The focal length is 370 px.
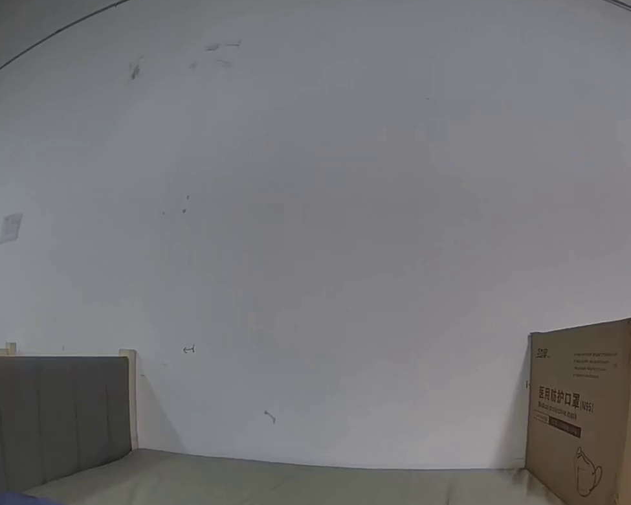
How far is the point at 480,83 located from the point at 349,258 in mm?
970

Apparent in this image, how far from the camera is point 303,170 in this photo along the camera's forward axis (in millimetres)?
1440

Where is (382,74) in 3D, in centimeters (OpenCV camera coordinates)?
(24.7, -79.1, 151.5)

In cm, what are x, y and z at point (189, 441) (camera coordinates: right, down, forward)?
(-51.7, 67.2, 124.3)

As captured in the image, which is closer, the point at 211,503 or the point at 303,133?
the point at 211,503

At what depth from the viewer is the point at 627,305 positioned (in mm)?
1051

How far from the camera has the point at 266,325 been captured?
130.0 centimetres

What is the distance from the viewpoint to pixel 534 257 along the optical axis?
1.181 m

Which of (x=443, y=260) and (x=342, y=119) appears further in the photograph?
(x=342, y=119)

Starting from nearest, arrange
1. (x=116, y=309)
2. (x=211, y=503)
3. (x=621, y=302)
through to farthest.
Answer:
(x=211, y=503) < (x=621, y=302) < (x=116, y=309)

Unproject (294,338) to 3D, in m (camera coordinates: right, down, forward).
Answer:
(-0.077, 0.296, 1.267)

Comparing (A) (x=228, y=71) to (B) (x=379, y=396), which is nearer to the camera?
(B) (x=379, y=396)

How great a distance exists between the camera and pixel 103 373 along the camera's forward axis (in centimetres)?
116.0

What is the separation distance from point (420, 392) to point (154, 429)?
1050 millimetres

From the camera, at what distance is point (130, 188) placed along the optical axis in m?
1.602

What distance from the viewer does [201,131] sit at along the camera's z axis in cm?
160.2

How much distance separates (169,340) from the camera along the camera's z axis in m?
1.363

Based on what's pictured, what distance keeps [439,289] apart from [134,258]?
4.059 feet

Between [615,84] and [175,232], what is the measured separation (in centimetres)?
213.2

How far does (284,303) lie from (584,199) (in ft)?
4.056

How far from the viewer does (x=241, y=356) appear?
1.288 m

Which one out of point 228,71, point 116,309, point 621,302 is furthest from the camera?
point 228,71

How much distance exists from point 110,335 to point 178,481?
759 millimetres
